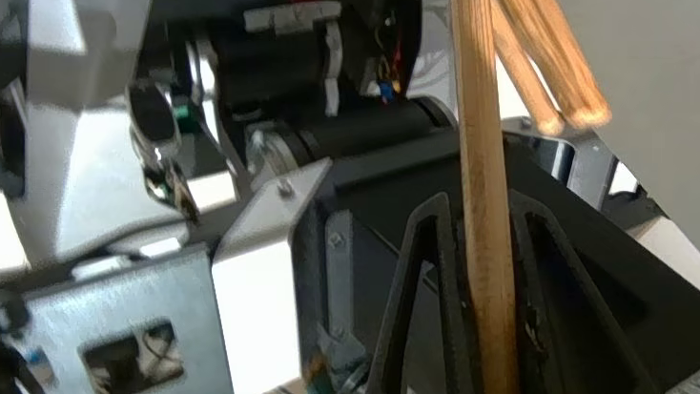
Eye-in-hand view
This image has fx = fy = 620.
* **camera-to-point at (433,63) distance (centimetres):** 70.8
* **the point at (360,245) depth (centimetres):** 41.0
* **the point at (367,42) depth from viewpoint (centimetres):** 74.5
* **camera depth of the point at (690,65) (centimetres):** 17.0
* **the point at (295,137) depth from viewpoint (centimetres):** 50.4
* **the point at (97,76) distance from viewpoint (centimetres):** 55.9
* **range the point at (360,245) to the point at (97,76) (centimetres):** 29.5
